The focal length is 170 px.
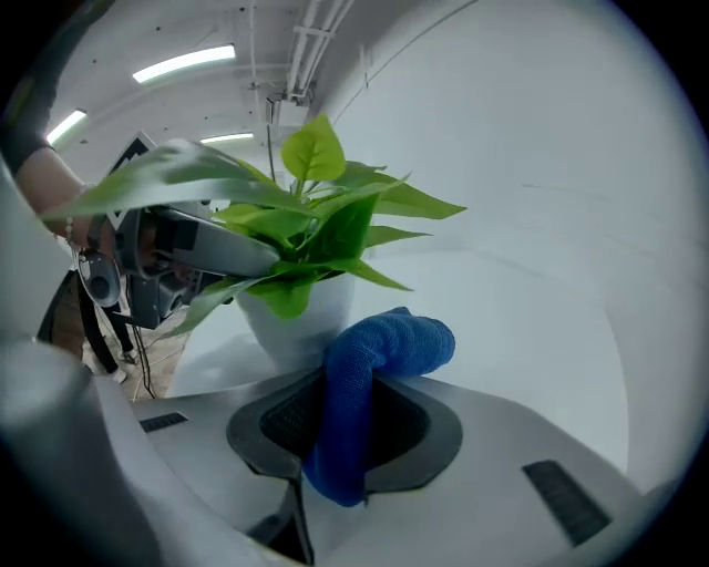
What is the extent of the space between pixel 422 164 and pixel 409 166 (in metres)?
0.12

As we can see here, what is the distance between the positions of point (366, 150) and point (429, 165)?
821 mm

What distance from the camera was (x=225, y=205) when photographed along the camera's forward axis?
2935mm

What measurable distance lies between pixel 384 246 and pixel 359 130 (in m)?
1.24

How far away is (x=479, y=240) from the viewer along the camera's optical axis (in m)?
0.65

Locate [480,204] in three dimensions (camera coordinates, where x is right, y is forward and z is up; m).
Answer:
(0.576, 0.608, 0.348)

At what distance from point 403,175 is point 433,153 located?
0.893ft

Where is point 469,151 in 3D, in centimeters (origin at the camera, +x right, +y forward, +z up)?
(54.7, 57.0, 61.0)

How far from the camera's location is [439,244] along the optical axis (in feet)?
2.85

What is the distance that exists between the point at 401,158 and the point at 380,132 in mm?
405

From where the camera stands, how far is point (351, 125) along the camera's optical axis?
4.748 ft

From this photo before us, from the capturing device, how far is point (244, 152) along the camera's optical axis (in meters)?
3.69

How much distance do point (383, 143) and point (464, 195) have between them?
851 mm

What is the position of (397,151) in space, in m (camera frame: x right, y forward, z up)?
(0.319, 0.993, 0.924)

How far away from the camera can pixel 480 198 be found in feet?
1.97

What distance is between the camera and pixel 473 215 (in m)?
0.65

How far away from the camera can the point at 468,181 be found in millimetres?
628

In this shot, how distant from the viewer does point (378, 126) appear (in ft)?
3.58
